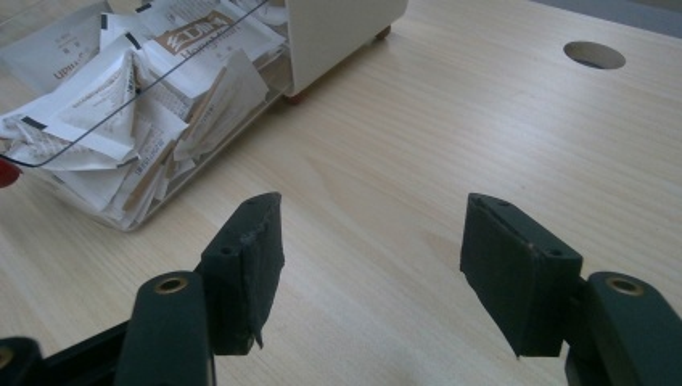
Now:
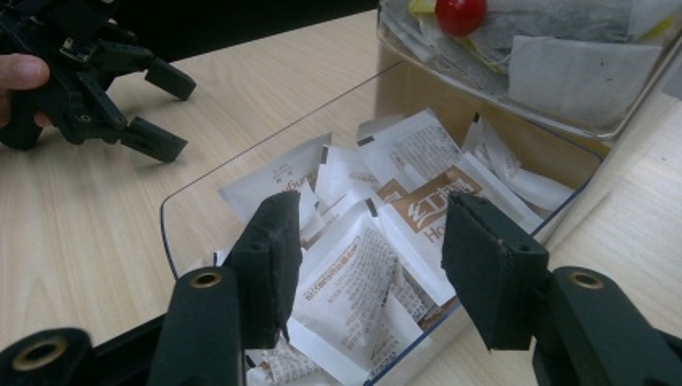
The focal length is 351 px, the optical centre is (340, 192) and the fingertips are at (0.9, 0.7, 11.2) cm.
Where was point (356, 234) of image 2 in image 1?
[122, 61]
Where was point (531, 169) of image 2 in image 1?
[278, 5]
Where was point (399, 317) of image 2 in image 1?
[165, 117]
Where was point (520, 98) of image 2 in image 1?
out of view
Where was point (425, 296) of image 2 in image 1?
[186, 99]
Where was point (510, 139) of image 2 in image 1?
out of view
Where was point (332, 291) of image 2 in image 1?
[97, 100]
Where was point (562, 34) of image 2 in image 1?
out of view
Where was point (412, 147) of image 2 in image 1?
[183, 5]
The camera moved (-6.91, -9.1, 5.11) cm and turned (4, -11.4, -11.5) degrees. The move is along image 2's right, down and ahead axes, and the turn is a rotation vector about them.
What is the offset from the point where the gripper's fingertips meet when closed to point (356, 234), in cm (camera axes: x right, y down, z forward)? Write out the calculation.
In image 1: (122, 61)
Lens distortion: small
Without the rotation = (122, 61) rotated by (-4, 11.4, 11.5) degrees = (237, 69)
Disparity in y = 69 - 234 = -165 px
Pixels from centre = 69 - 192 = -123 px
Depth = (focal length * move down - pixels from centre * move ahead) / disparity = (351 * (-9.1) - (-123) * 5.11) / (-165) = (-3194.1 - (-628.53)) / (-165) = -2565.57 / (-165) = 15.5 cm
Right of the camera = (x - centre x) * depth / focal length = (356 - 340) * 15.5 / 351 = 0.7 cm
Down from the camera = (y - centre y) * depth / focal length = (234 - 192) * 15.5 / 351 = 1.9 cm
From the fingertips = (right, down, depth) - fingertips = (0.7, 1.9, 15.5) - (0.9, 0.7, 11.2) = (-0.2, 1.2, 4.3) cm
Between the fingers? no
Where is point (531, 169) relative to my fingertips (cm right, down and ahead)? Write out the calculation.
In image 1: (278, 5)
Lens distortion: small
Without the rotation = (278, 5) rotated by (-4, 11.4, 11.5) degrees = (383, 35)
Disparity in x = 383 - 531 = -148 px
Pixels from centre = 383 - 340 = 43 px
Depth = (focal length * move right - pixels from centre * move ahead) / disparity = (351 * (-6.91) - 43 * 5.11) / (-148) = (-2425.41 - 219.73) / (-148) = -2645.14 / (-148) = 17.9 cm
Right of the camera = (x - centre x) * depth / focal length = (531 - 340) * 17.9 / 351 = 9.7 cm
Down from the camera = (y - centre y) * depth / focal length = (169 - 192) * 17.9 / 351 = -1.2 cm
From the fingertips = (right, down, depth) - fingertips = (9.7, -1.2, 17.9) - (0.9, 0.7, 11.2) = (8.8, -1.9, 6.7) cm
Between the fingers? no
